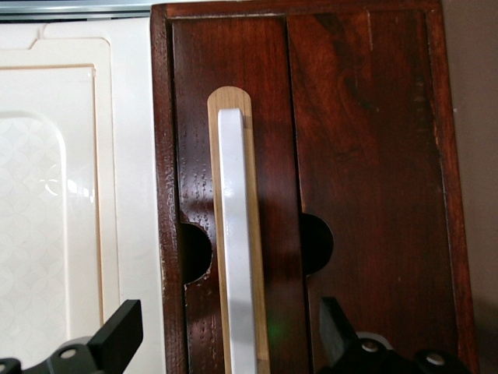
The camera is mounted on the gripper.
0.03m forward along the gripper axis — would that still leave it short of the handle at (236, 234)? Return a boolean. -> false
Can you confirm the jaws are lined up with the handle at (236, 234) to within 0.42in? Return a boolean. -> false
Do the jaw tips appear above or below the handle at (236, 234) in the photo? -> below
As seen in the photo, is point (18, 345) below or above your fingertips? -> below
